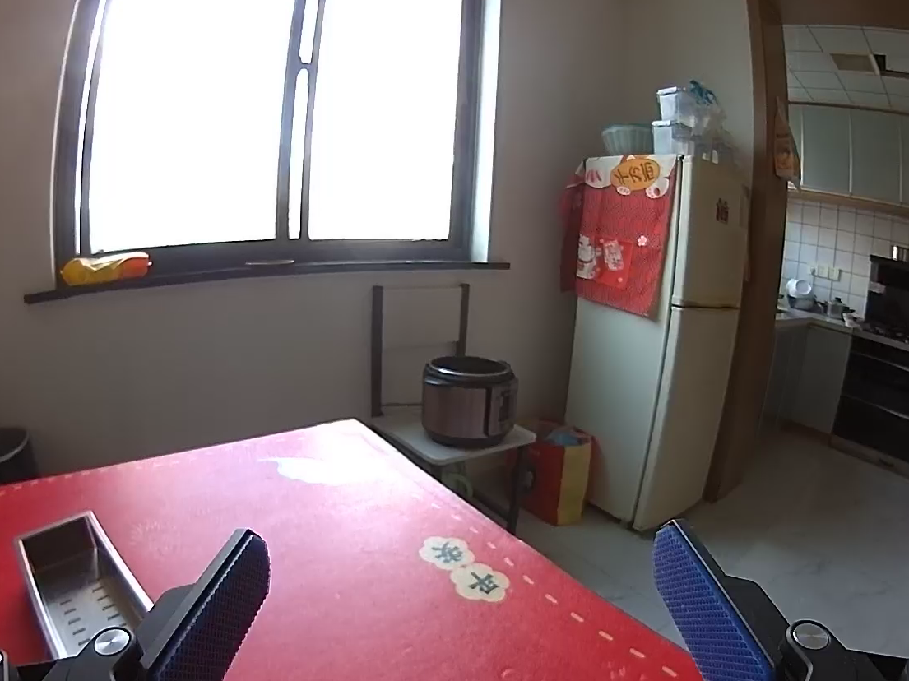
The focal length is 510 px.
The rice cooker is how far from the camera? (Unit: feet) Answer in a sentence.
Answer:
Its depth is about 4.5 feet.
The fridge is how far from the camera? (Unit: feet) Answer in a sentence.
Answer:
Its depth is about 5.5 feet.
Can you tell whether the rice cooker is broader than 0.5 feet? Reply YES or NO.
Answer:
YES
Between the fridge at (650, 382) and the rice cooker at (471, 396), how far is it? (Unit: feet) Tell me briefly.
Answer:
Estimated: 2.3 feet.
